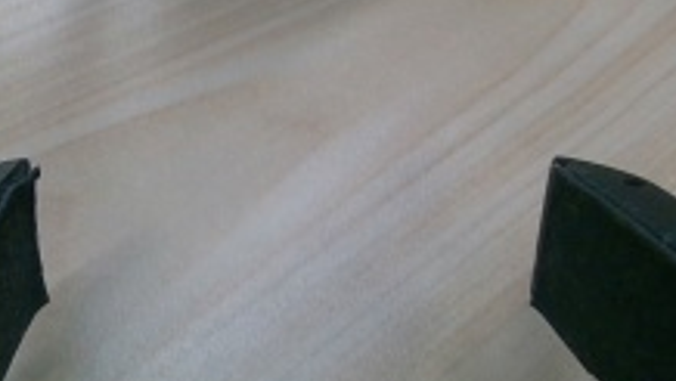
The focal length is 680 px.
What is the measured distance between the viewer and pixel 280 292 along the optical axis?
12.3cm

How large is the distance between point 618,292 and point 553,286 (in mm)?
13

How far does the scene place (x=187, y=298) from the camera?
0.388ft

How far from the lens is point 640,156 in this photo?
15.6 cm

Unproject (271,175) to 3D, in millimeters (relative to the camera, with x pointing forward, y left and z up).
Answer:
(134, 14, 3)

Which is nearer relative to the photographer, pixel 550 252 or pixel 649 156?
pixel 550 252

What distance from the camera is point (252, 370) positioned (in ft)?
0.378

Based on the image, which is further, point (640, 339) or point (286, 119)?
point (286, 119)

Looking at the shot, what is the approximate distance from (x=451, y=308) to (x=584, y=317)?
37mm

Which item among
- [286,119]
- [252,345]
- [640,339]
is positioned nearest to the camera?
[640,339]

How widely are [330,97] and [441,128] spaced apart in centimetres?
2.4

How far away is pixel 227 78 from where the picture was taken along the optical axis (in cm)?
14.3

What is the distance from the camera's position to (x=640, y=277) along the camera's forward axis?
0.084 metres

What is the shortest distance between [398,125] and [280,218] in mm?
35

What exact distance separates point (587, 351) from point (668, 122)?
3.40 inches

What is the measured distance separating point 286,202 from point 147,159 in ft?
0.095

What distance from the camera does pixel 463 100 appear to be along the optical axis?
0.504 feet

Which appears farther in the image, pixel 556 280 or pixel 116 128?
pixel 116 128

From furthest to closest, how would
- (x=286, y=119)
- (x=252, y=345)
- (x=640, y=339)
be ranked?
(x=286, y=119) → (x=252, y=345) → (x=640, y=339)

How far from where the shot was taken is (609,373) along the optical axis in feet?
0.299

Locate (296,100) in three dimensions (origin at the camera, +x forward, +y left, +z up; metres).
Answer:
(0.144, 0.009, 0.019)

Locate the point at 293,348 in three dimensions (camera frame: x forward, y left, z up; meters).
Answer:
(0.119, 0.008, -0.027)

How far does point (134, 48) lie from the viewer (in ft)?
0.467
